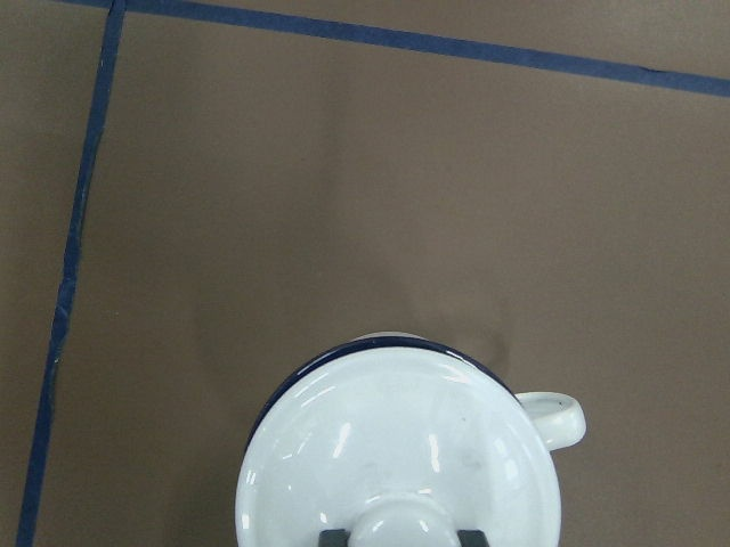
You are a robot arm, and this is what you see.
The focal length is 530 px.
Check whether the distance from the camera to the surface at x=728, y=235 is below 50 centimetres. yes
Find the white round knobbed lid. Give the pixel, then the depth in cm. x=387, y=456, 16.0 centimetres
